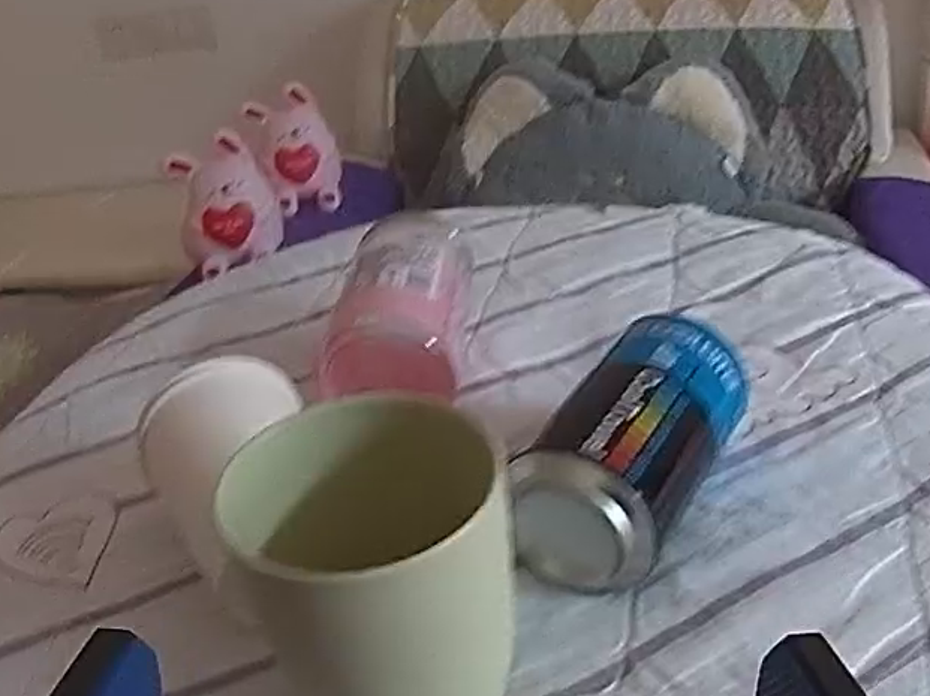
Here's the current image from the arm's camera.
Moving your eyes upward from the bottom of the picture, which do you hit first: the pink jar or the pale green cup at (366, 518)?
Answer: the pale green cup
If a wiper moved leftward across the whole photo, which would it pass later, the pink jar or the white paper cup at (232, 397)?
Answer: the white paper cup
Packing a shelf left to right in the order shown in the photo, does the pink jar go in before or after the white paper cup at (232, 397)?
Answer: after
